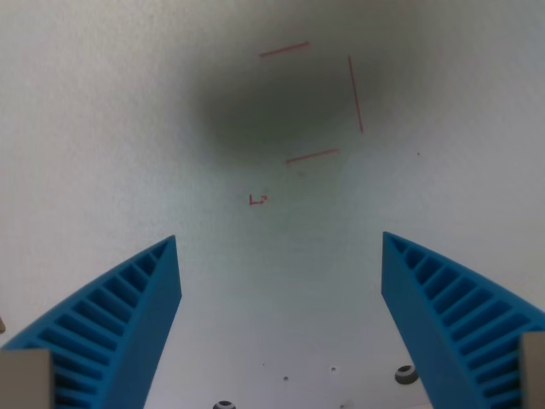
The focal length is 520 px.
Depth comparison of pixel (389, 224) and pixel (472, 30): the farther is pixel (389, 224).
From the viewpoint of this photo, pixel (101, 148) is 31.8 cm away.
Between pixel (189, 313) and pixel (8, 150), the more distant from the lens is pixel (189, 313).
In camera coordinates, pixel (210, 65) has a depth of 29.9 cm.
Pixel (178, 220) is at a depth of 34.0 cm.
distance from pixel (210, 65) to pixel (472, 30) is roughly 15.0 cm
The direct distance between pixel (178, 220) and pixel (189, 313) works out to 7.3 cm.
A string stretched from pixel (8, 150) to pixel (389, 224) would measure 24.5 cm.
